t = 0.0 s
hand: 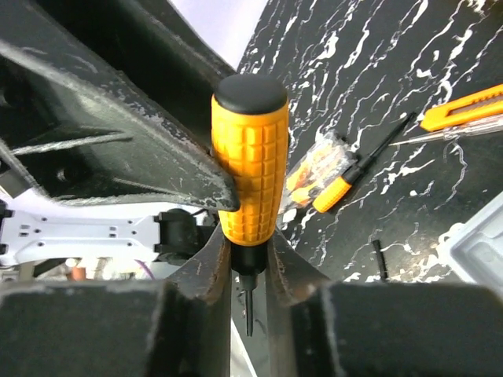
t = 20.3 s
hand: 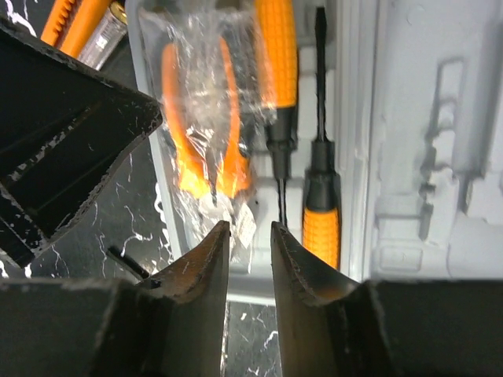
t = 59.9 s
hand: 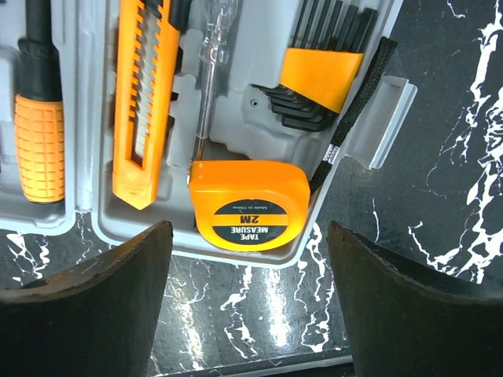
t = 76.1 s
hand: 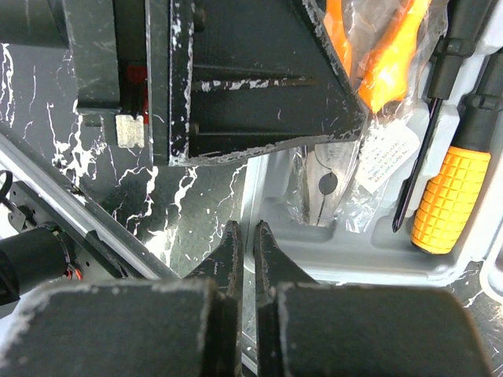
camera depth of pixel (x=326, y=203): 14.0 centimetres
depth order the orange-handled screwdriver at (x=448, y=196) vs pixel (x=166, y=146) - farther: the orange-handled screwdriver at (x=448, y=196)
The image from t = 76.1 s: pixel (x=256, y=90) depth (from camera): 9.7 centimetres
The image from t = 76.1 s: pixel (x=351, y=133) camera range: 12.3 centimetres
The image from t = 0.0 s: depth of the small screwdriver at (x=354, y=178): 37.3 centimetres
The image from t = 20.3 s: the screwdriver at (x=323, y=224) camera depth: 18.3 centimetres
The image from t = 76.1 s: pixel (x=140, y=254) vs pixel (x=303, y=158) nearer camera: pixel (x=303, y=158)
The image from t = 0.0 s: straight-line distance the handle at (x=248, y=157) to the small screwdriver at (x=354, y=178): 31.6 centimetres
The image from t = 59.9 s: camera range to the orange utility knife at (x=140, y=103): 14.4 centimetres
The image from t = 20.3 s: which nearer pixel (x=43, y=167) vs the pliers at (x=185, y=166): pixel (x=43, y=167)
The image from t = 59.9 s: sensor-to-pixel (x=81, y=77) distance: 13.4 centimetres
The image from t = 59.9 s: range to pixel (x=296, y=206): 15.9 centimetres
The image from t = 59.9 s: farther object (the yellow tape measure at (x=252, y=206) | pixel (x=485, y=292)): the yellow tape measure at (x=252, y=206)
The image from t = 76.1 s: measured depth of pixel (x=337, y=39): 11.3 centimetres
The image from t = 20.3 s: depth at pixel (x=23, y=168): 9.0 centimetres
